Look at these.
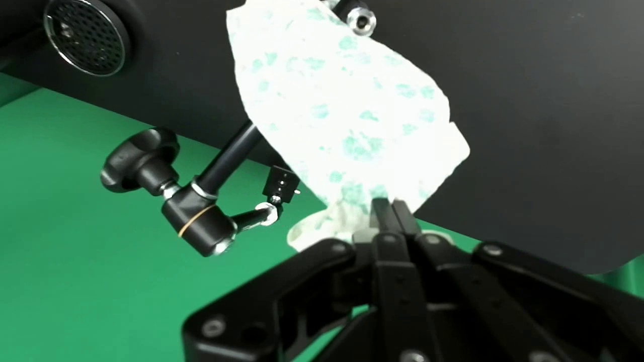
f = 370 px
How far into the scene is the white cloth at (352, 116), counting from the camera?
178 millimetres
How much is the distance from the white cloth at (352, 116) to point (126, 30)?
393 millimetres
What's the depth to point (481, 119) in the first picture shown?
469 millimetres
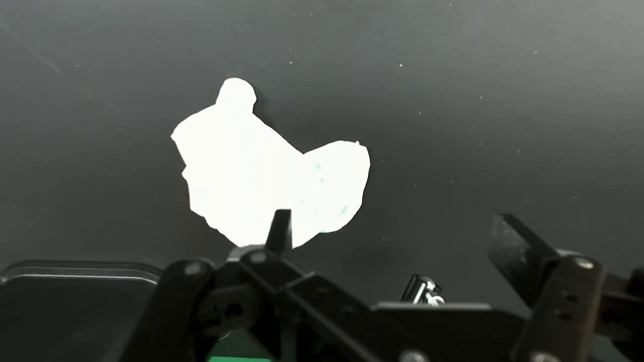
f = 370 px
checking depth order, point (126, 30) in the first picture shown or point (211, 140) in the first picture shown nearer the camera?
Point (126, 30) in the first picture shown
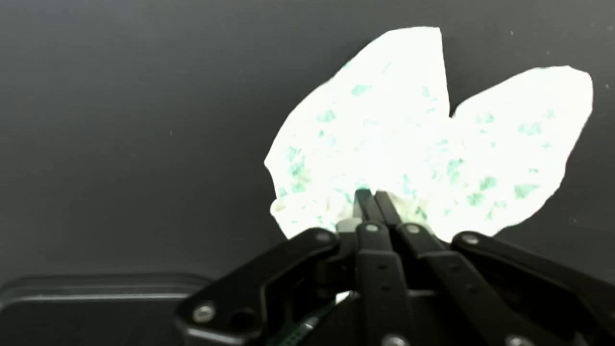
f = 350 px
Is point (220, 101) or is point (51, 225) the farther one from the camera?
Point (51, 225)
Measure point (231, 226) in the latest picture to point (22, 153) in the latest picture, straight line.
178 millimetres
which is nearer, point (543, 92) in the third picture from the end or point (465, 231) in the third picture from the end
Point (543, 92) in the third picture from the end
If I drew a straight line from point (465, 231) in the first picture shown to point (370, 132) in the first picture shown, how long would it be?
496 millimetres
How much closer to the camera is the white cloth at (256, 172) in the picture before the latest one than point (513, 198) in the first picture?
91 millimetres
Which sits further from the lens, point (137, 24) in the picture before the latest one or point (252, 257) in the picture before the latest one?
Point (137, 24) in the picture before the latest one
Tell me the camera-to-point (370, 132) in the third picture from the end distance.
177 millimetres
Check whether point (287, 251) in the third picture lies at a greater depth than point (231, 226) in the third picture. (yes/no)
No
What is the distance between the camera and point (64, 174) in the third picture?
297 millimetres
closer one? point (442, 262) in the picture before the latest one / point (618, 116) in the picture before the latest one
Point (618, 116) in the picture before the latest one
